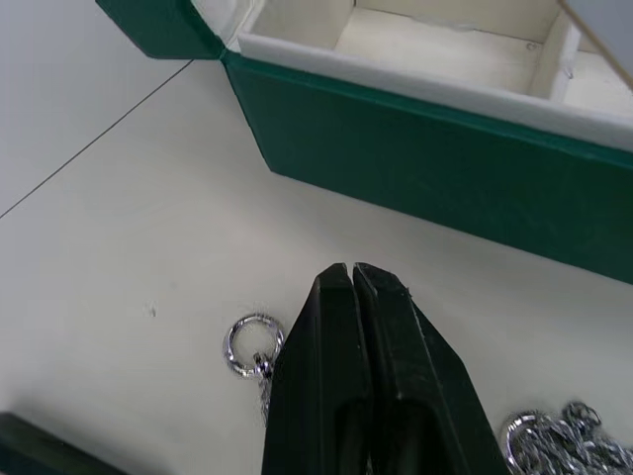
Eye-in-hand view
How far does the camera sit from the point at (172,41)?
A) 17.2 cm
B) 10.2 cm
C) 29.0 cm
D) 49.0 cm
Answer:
B
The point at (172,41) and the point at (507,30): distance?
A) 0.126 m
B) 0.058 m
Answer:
A
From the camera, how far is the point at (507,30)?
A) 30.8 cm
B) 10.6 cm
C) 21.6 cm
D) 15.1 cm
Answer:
D
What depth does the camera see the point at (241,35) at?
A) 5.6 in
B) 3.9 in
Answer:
B
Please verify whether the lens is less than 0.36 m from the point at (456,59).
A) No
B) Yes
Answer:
B
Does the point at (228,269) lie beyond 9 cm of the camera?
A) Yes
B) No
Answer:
A
